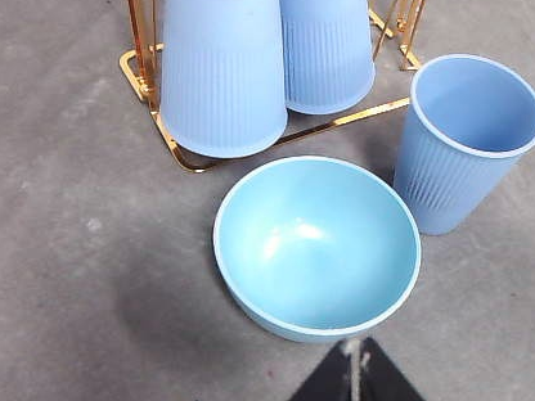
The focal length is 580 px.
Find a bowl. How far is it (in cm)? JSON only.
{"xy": [318, 242], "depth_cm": 38.8}
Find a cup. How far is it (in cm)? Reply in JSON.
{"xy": [476, 117], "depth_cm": 39.6}
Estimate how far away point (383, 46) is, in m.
0.535
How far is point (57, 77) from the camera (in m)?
0.442
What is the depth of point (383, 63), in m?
0.522
